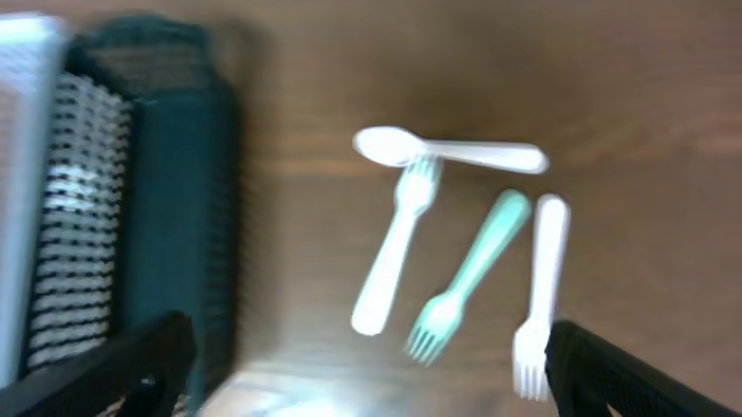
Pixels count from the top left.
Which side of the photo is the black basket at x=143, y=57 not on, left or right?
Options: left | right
right
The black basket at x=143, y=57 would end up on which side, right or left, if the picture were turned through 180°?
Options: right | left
right
